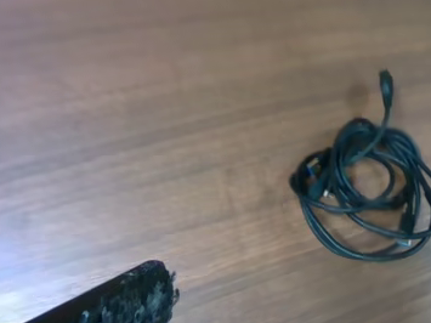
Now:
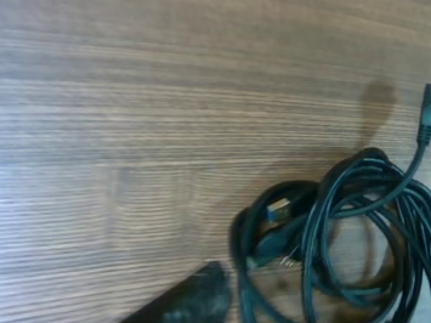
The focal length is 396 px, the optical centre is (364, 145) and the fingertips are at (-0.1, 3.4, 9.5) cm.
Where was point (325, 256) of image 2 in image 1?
[351, 186]
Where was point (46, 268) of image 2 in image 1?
[206, 223]
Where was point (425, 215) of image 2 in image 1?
[408, 148]
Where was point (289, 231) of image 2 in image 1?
[323, 178]
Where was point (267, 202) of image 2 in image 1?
[305, 162]
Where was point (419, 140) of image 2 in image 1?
[385, 105]
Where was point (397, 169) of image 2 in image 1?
[378, 126]
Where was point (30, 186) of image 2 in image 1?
[186, 187]
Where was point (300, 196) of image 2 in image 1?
[322, 154]
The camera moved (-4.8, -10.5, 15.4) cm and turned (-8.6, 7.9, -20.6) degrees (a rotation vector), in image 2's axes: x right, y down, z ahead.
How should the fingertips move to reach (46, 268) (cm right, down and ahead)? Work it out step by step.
Same point in image 1: (206, 223)
Lens distortion: small
With the camera's turn undone = (206, 223) rotated by (8.6, -7.9, 20.6) degrees = (133, 93)
Disparity in y = 93 - 268 = -175 px
Pixels from centre = 93 - 145 = -52 px
Depth = (focal length * move down - pixels from centre * move ahead) / disparity = (396 * (-10.5) - (-52) * 15.4) / (-175) = (-4158 - (-800.8)) / (-175) = -3357.2 / (-175) = 19.2 cm
Right of the camera ~ -15.7 cm
Down from the camera ~ 6.1 cm
Offset = (right, down, depth) - fingertips = (-15.7, 6.1, 19.2) - (-0.1, 3.4, 9.5) = (-15.6, 2.7, 9.7) cm
Would closing now pinch that exact spot? no
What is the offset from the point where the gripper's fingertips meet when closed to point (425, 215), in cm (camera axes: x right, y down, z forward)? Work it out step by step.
Same point in image 1: (408, 148)
Lens distortion: small
With the camera's turn undone = (408, 148) rotated by (8.6, -7.9, 20.6) degrees = (361, 95)
Disparity in y = 95 - 215 = -120 px
Pixels from centre = 95 - 145 = -50 px
Depth = (focal length * move down - pixels from centre * move ahead) / disparity = (396 * (-10.5) - (-50) * 15.4) / (-120) = (-4158 - (-770)) / (-120) = -3388 / (-120) = 28.2 cm
Right of the camera = (x - centre x) * depth / focal length = (425 - 364) * 28.2 / 396 = 4.3 cm
Down from the camera = (y - centre y) * depth / focal length = (215 - 145) * 28.2 / 396 = 5.0 cm
Offset = (right, down, depth) - fingertips = (4.3, 5.0, 28.2) - (-0.1, 3.4, 9.5) = (4.4, 1.6, 18.7) cm
Would closing now pinch that exact spot? no
